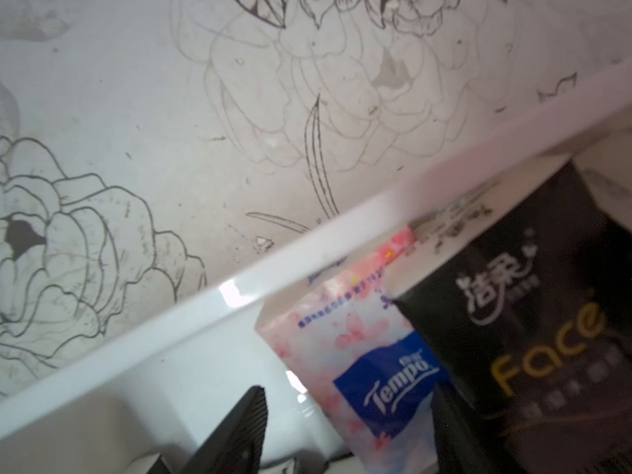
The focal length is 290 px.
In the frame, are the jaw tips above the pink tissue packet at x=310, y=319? no
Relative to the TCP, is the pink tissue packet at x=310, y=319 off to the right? no
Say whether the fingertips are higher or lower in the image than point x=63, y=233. lower
